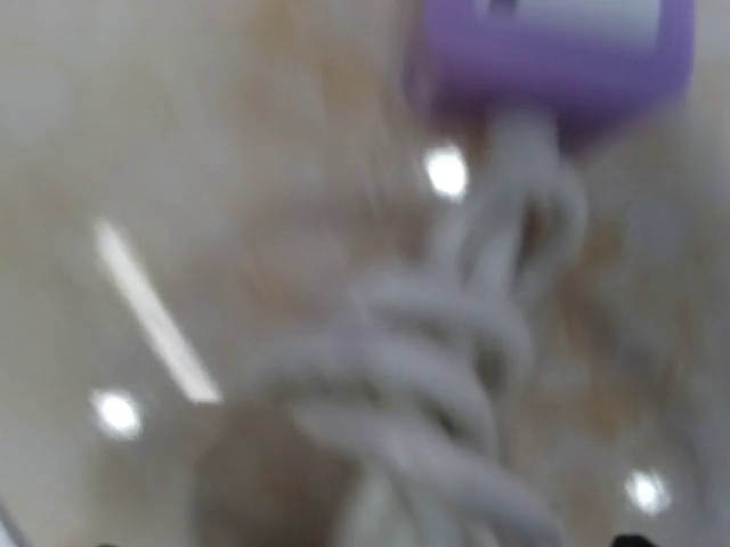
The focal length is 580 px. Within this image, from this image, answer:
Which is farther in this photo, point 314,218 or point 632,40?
point 314,218

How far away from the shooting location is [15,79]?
0.390 feet

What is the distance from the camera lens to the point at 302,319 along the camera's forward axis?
11.9 cm

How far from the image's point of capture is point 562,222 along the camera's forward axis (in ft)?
0.393

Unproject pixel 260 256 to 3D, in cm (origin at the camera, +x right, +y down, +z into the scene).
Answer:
(-2.0, -0.3, 11.9)

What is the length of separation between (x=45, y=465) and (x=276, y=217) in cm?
7.6

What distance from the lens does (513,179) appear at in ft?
0.344

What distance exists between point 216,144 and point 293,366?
0.049m

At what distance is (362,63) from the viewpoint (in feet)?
0.395

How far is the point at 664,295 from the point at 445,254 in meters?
0.053

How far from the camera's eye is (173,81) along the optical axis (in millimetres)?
120

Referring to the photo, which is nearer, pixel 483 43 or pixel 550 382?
pixel 483 43

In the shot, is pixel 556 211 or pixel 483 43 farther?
pixel 556 211

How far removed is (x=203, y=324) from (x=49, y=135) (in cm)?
5.5

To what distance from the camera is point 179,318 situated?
118mm

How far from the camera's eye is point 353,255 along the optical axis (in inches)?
4.69

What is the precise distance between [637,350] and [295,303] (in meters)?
0.075

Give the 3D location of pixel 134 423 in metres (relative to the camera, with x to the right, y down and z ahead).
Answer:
(-0.048, 0.032, 0.117)

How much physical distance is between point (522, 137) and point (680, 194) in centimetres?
4.7

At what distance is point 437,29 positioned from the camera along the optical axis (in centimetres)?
8.6

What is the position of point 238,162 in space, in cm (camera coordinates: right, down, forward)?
(-2.5, -2.3, 11.9)
